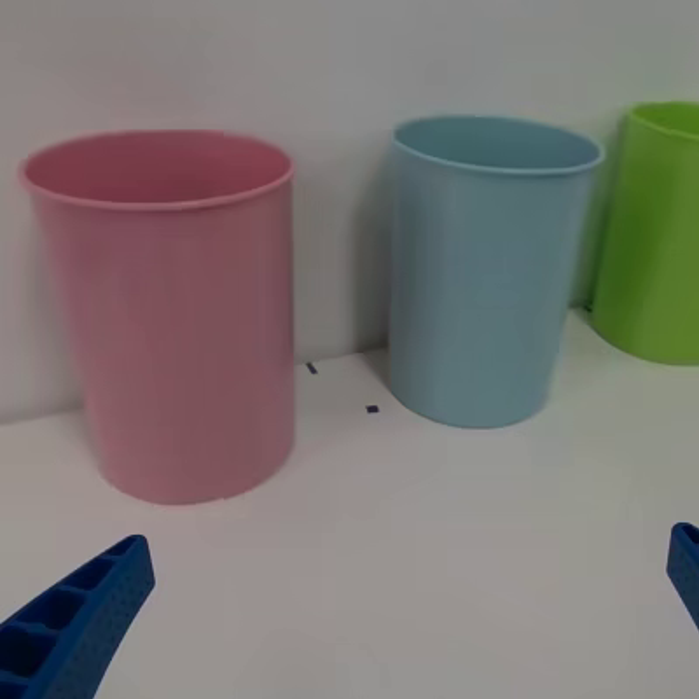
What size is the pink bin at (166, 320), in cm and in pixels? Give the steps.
Physical span ≈ 26.7 cm
Opposite edges: (156, 131), (159, 504)
Span in the image = √((159 - 156)² + (504 - 131)²) = 373 px
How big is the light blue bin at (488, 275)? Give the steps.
Physical span ≈ 26.8 cm
Opposite edges: (455, 424), (502, 117)
Span in the image = √((502 - 455)² + (424 - 117)²) = 311 px
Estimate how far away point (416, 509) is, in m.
0.498
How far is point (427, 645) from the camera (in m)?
0.397
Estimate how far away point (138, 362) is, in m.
0.424
